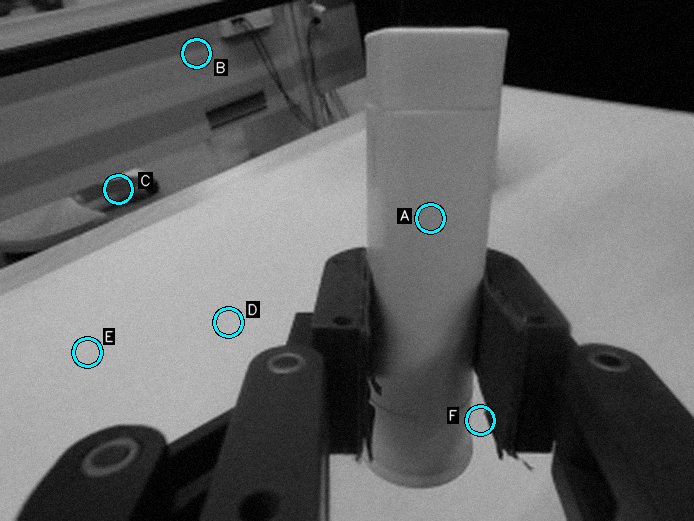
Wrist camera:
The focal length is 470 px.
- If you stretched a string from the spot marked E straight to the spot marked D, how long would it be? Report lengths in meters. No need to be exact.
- ~0.09 m
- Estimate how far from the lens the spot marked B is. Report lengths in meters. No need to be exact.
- ~1.40 m
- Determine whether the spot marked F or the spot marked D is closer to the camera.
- The spot marked F
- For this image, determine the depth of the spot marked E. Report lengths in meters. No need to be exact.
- ~0.30 m
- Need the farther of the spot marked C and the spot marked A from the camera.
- The spot marked C
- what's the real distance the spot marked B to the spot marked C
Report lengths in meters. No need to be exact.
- ~0.82 m
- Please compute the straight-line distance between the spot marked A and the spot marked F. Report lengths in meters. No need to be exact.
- ~0.16 m
